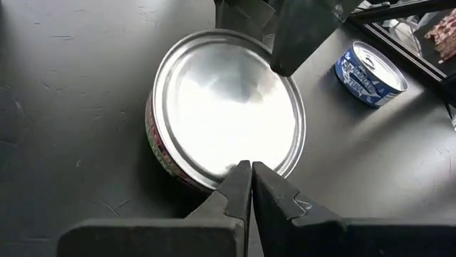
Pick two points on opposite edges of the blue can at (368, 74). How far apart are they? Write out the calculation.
Physical span: about 7.7 cm
Edges: (346, 52), (392, 98)
Span in the image = sqrt((392 - 346)^2 + (98 - 52)^2) = 65 px
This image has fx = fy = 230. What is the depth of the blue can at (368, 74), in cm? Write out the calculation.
Depth = focal length * physical span / span in the image = 230 * 7.7 / 65 = 27.2 cm
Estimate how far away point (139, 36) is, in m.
0.17
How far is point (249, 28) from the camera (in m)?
0.17
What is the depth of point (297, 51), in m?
0.11
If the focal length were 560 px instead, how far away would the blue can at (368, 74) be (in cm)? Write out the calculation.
Depth = focal length * physical span / span in the image = 560 * 7.7 / 65 = 66.3 cm
